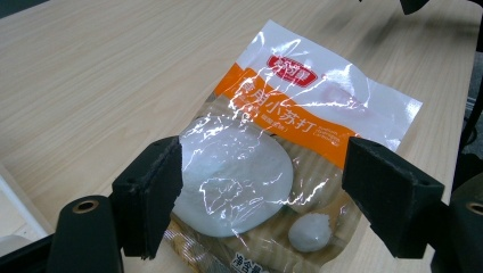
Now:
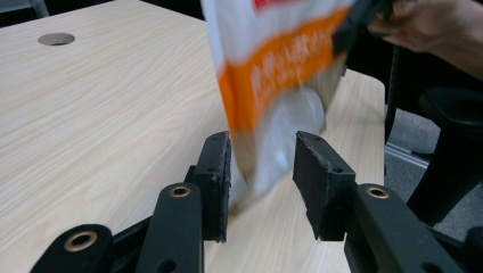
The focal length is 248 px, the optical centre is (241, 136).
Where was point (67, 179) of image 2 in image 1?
[139, 97]
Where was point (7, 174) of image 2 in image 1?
[96, 93]
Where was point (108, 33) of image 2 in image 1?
out of view
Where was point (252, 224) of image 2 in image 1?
hidden
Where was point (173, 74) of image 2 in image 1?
[230, 12]
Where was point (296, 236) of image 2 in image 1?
hidden
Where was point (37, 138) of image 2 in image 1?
[115, 67]
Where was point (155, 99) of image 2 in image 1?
[212, 34]
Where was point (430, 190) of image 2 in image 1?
out of view
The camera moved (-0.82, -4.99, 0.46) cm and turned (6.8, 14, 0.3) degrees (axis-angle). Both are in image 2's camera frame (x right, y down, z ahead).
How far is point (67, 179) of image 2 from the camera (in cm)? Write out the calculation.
Same point in image 1: (139, 97)
Lens distortion: small
Corrected for the turn = (139, 97) rotated by (-6.8, -14, -0.3) degrees = (60, 124)
Parallax in y = 124 - 179 = -55 px
Pixels from centre = 124 - 136 = -12 px
Depth = (focal length × move down - pixels from centre × move ahead) / parallax = (248 × (-4.99) - (-12) × 0.46) / (-55) = (-1237.52 - (-5.52)) / (-55) = -1232 / (-55) = 22.4 cm
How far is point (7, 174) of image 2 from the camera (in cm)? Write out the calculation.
Same point in image 1: (96, 93)
Lens distortion: small
Corrected for the turn = (96, 93) rotated by (-6.8, -14, -0.3) degrees = (2, 118)
Parallax in y = 118 - 174 = -56 px
Pixels from centre = 118 - 136 = -18 px
Depth = (focal length × move down - pixels from centre × move ahead) / parallax = (248 × (-4.99) - (-18) × 0.46) / (-56) = (-1237.52 - (-8.28)) / (-56) = -1229.24 / (-56) = 22.0 cm
